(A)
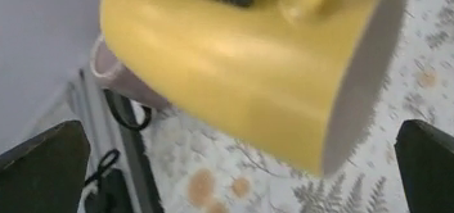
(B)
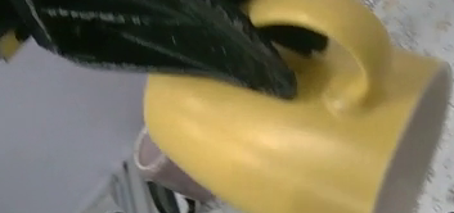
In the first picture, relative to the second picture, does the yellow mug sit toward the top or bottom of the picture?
Top.
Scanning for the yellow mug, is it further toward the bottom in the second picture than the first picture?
Yes.
